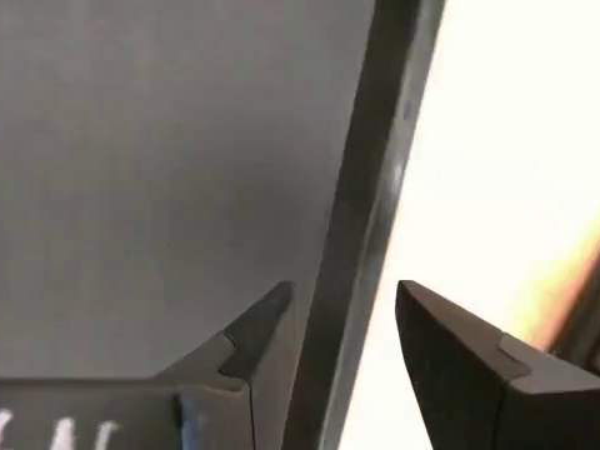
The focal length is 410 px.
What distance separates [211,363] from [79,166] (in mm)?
118

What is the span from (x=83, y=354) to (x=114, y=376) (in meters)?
0.016

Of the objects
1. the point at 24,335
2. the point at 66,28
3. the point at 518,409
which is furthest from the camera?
the point at 24,335

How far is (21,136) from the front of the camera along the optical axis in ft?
0.475

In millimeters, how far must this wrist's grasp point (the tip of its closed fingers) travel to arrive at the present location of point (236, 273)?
66

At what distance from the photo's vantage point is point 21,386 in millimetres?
35

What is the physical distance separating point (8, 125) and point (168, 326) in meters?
0.095

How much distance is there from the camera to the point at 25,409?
1.39 inches

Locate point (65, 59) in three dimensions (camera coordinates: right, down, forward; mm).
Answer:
(-82, -58, 141)

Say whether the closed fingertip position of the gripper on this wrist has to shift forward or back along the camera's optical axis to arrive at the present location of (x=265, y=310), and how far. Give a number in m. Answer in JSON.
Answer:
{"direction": "back", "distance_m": 0.025}

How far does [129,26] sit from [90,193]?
61 mm

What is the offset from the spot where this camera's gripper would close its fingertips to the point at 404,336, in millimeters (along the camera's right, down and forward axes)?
(13, 7, -13)

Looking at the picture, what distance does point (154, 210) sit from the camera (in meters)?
0.154

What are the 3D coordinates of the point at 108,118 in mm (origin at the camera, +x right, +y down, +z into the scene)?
(-70, -39, 147)

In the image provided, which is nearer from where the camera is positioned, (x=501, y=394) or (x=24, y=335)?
(x=501, y=394)

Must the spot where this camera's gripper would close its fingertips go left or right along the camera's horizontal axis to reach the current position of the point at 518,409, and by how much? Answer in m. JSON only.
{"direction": "right", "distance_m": 0.017}

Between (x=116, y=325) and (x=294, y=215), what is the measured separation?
8.6 cm

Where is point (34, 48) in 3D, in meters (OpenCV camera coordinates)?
(-0.092, -0.061, 0.139)

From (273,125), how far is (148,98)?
46mm

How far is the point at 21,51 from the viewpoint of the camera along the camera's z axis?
0.139 meters

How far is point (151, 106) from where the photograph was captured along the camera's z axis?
14.7cm

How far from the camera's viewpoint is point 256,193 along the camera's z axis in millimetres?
153

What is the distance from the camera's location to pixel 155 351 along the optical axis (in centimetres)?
16.9

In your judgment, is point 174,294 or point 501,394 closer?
point 501,394

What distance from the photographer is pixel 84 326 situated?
0.163 meters

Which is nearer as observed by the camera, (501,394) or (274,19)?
(501,394)

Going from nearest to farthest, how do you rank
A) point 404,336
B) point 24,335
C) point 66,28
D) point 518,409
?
point 518,409 → point 404,336 → point 66,28 → point 24,335
